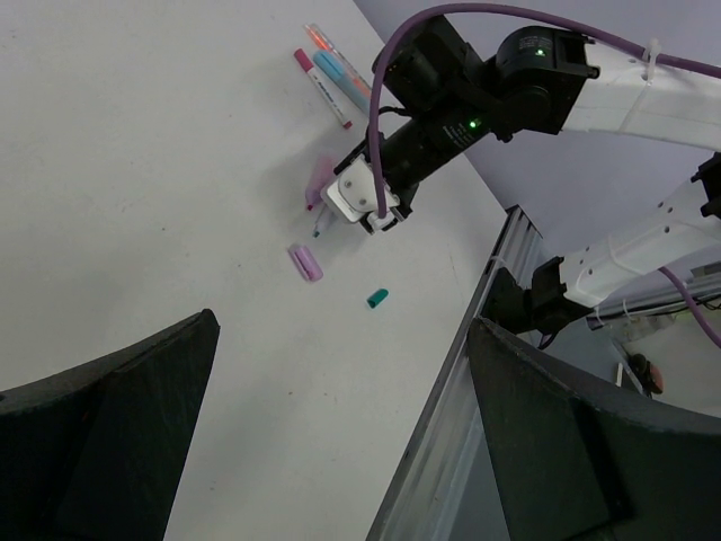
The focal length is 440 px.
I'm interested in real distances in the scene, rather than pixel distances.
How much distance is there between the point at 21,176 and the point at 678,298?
99.6cm

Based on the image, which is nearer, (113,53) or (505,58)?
(505,58)

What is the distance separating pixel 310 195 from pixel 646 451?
49.8cm

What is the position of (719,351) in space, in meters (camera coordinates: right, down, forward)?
(0.811, 0.175, 0.981)

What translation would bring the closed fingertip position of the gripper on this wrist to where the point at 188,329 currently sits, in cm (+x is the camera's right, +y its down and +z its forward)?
(-4.3, -0.1, -2.3)

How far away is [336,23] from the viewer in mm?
685

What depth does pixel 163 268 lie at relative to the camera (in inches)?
15.56

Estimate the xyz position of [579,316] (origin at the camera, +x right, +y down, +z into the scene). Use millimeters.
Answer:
(300, 58, 597)

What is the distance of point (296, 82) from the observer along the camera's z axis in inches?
23.01

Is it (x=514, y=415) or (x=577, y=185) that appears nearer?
(x=514, y=415)

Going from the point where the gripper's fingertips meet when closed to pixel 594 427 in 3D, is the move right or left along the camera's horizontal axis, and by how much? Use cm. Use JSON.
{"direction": "right", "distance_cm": 4.4}

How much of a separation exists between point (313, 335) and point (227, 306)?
0.330 feet

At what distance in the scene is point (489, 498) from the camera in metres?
0.575

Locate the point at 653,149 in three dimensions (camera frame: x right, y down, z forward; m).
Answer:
(0.483, -0.203, 0.714)

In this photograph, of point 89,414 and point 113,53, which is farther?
point 113,53

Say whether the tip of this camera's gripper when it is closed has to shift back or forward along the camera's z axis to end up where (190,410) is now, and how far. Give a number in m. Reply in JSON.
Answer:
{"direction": "back", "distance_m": 0.021}

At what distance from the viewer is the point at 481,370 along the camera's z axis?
0.435 ft

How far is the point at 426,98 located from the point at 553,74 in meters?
0.101

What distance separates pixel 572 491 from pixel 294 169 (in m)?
0.497

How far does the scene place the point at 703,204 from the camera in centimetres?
44.1

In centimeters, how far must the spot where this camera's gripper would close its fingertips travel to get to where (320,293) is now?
35.2

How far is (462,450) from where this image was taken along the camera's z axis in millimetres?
567

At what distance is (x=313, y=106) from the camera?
0.591m

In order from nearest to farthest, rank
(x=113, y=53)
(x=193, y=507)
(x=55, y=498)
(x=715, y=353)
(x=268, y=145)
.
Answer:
1. (x=55, y=498)
2. (x=193, y=507)
3. (x=113, y=53)
4. (x=268, y=145)
5. (x=715, y=353)

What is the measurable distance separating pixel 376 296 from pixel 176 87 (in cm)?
32.4

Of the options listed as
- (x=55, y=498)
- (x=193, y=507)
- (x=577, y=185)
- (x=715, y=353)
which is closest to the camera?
(x=55, y=498)

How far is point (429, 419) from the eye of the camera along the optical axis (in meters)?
0.546
